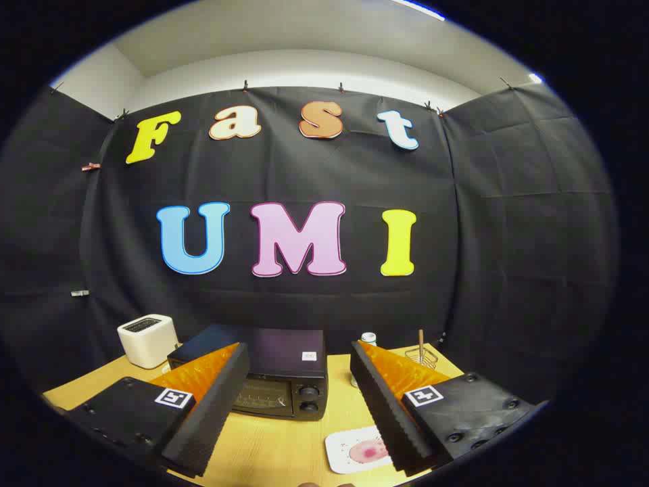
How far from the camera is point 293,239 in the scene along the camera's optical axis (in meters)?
0.82

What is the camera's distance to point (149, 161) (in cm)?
72.7

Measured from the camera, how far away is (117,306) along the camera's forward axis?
0.65m

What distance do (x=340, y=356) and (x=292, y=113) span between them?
1.17 meters

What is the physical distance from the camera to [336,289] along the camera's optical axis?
2.757 ft

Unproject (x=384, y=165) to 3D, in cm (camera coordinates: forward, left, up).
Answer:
(90.6, -27.1, 39.7)

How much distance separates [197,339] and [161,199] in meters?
0.70

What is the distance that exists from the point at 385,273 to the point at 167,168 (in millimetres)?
1081

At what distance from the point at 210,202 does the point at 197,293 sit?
0.42 m

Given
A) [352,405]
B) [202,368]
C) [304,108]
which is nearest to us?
[202,368]

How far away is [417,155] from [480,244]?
1.873 feet

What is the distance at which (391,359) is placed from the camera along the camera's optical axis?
108 mm

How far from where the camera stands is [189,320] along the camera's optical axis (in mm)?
735

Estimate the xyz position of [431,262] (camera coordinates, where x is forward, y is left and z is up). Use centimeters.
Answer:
(91.8, -48.7, -9.0)

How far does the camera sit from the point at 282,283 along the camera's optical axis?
80.9 centimetres

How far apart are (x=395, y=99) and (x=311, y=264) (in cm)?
115.2

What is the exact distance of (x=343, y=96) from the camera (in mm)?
902

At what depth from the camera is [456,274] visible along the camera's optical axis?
951mm

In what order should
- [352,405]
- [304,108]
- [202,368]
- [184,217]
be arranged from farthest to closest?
1. [304,108]
2. [184,217]
3. [352,405]
4. [202,368]

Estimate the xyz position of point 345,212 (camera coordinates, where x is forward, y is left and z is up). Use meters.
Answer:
(0.860, -0.085, 0.142)

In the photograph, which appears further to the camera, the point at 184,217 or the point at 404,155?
the point at 404,155

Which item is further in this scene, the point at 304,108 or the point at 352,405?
the point at 304,108

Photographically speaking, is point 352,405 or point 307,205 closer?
point 352,405
